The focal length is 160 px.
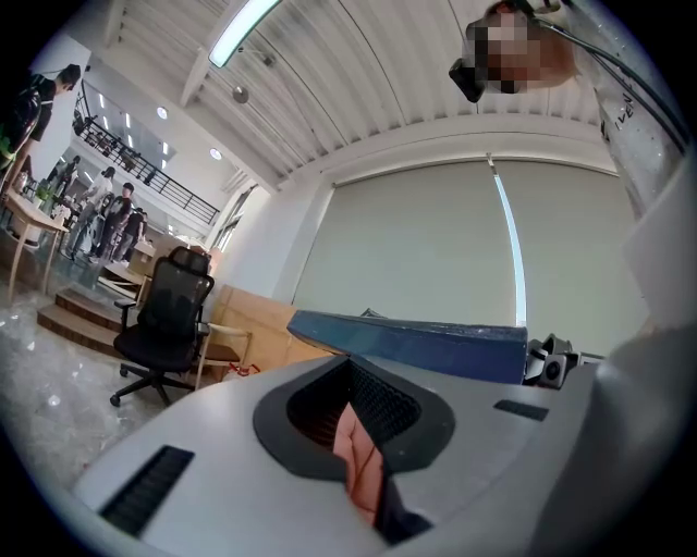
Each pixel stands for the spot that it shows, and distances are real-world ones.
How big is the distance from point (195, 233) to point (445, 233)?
25.525 feet

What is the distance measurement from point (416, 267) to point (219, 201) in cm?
785.0

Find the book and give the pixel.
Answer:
(424, 344)

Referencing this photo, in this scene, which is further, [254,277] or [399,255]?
[254,277]

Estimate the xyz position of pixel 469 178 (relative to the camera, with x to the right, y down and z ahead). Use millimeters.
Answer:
(1022, -804, 1043)

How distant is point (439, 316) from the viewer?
868mm

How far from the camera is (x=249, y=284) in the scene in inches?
65.09

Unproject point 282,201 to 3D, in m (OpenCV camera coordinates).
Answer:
(-0.880, -1.034, 2.078)

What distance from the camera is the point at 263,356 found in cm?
108.5

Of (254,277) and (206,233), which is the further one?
(206,233)

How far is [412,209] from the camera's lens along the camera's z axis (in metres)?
1.230

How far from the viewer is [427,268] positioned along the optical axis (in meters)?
1.008

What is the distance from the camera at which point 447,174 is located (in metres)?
1.169

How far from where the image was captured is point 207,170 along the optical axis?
465.6 centimetres

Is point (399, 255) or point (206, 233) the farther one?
point (206, 233)

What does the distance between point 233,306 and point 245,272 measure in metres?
0.452

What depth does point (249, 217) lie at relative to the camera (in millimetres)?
2595

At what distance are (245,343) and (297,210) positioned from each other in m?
1.454
